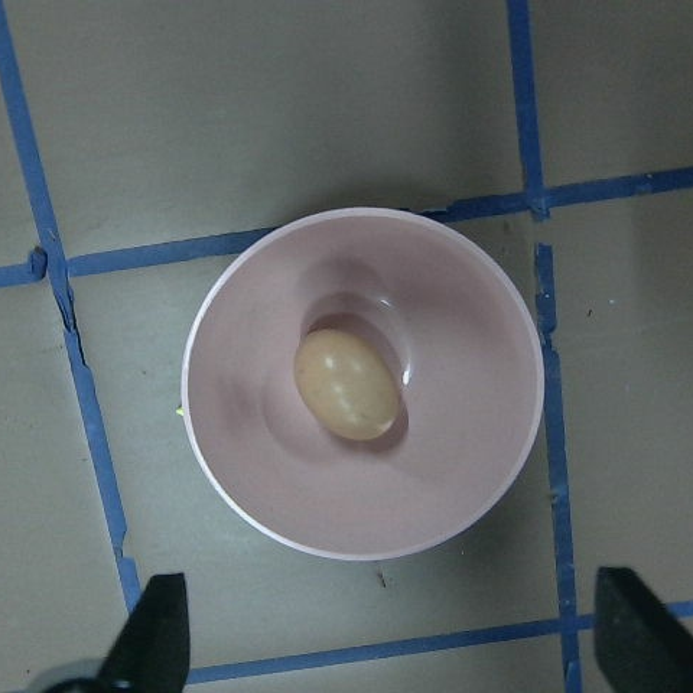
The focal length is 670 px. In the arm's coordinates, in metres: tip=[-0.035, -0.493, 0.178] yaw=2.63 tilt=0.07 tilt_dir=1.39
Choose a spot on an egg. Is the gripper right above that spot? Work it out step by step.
Egg: at (345, 383)
Going straight down, the gripper lands at: (355, 414)
Error right in the picture ~ -0.005 m
Error up in the picture ~ 0.015 m
Picture right, in the arm's axes = (cos(yaw), sin(yaw)) = (cos(2.63), sin(2.63)) = (-0.872, 0.490)
Picture up, in the arm's axes = (-sin(yaw), cos(yaw)) = (-0.490, -0.872)
Move = error right * picture right + error up * picture up = -0.005 * (-0.872, 0.490) + 0.015 * (-0.490, -0.872) = (-0.003, -0.016) m
Target = tip + move = (-0.035, -0.493) + (-0.003, -0.016) = (-0.038, -0.509) m
Distance to move = sqrt((-0.003)**2 + (-0.016)**2) = 0.016 m
Lined up (within 0.02 m)? 0.016 < 0.02, so yes
